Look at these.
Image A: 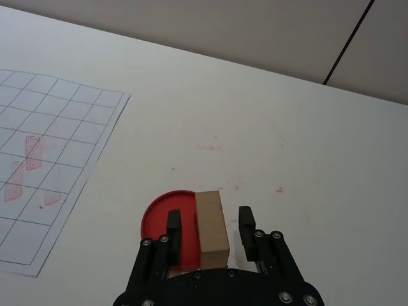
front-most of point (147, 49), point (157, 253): point (157, 253)
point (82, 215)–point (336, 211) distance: 24.1 centimetres
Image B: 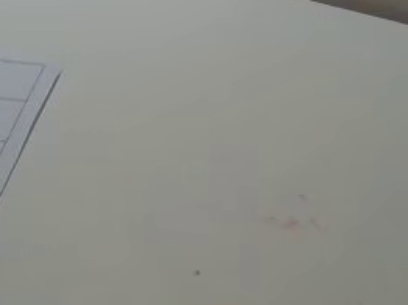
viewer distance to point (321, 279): 25.3 centimetres
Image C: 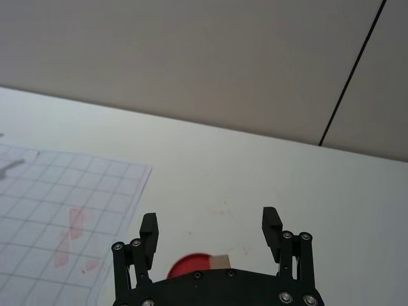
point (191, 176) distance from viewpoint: 37.0 centimetres
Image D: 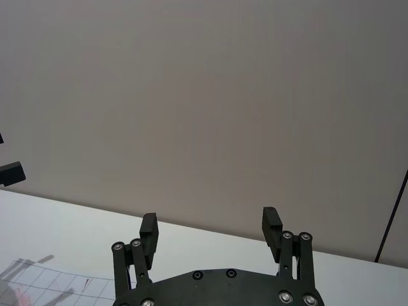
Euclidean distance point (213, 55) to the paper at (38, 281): 41.1 centimetres
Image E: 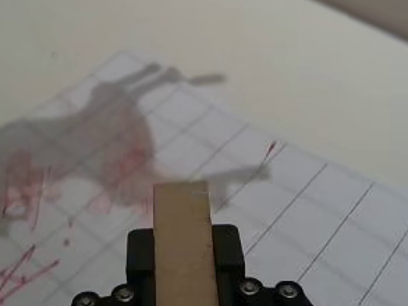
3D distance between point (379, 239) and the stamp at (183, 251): 15.5 centimetres
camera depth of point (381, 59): 38.4 centimetres
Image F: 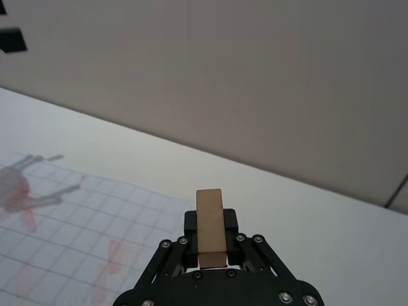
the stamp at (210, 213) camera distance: 16.2 centimetres
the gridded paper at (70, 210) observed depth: 33.2 centimetres
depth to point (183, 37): 37.2 centimetres
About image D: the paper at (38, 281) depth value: 36.6 centimetres
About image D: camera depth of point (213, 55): 34.2 centimetres
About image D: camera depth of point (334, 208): 39.1 centimetres
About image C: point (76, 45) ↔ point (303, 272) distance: 46.5 centimetres
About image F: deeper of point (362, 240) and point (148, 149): point (148, 149)
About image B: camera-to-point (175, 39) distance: 35.7 centimetres
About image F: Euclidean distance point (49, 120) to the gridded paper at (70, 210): 24.7 centimetres
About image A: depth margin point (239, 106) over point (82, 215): 11.9 centimetres
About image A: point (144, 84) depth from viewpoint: 33.3 centimetres
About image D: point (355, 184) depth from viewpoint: 36.6 centimetres
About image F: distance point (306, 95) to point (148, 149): 27.3 centimetres
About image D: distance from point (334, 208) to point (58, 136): 50.5 centimetres
